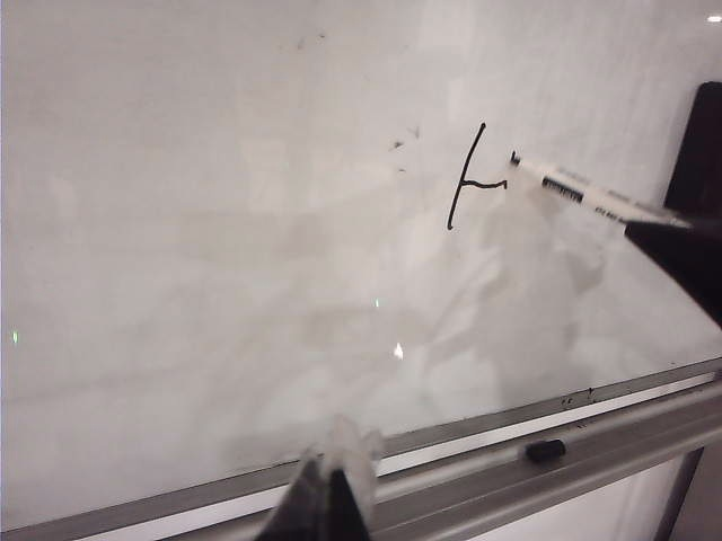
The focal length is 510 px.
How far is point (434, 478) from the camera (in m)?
0.428
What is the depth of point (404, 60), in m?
0.294
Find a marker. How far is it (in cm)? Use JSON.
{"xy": [555, 179], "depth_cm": 33.9}
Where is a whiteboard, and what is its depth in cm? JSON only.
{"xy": [237, 269], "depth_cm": 29.5}
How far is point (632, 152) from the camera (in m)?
0.416
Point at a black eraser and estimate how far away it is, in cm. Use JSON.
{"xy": [543, 451], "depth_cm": 47.0}
